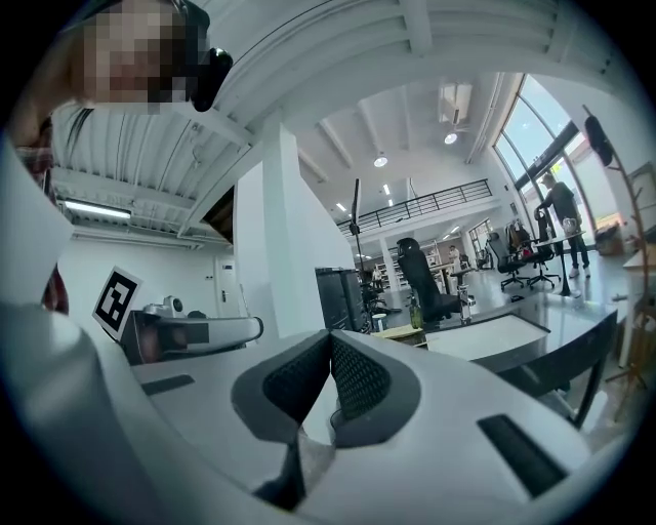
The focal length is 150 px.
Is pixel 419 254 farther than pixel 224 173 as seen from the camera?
No

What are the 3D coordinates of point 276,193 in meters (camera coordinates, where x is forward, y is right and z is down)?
(1.030, -0.382, -0.467)

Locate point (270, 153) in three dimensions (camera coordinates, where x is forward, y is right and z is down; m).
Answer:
(1.122, -0.505, -0.893)

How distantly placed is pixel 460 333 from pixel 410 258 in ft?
3.15

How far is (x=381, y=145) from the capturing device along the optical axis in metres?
5.31

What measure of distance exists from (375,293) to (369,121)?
5572mm

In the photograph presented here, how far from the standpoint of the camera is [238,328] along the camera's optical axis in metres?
0.14

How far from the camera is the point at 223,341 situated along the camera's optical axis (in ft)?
0.41

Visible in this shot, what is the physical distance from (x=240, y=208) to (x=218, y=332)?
202.7 centimetres

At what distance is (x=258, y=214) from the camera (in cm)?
197.1

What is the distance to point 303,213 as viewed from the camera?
3.773ft

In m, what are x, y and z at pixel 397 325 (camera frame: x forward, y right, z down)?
(2.315, 1.106, 1.099)

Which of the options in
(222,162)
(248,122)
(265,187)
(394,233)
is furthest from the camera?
(394,233)

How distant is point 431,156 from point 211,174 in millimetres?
7224

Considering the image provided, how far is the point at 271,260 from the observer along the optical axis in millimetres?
1005

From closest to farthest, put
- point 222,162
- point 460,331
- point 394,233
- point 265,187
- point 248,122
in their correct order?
point 460,331
point 265,187
point 248,122
point 222,162
point 394,233

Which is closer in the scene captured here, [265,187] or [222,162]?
[265,187]

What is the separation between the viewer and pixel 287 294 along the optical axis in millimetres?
918

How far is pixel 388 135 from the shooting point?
4816 mm

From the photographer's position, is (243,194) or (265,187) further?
(243,194)

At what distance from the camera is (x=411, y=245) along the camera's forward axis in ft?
4.53

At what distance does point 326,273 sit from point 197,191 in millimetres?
2491

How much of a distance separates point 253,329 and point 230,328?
0.080ft
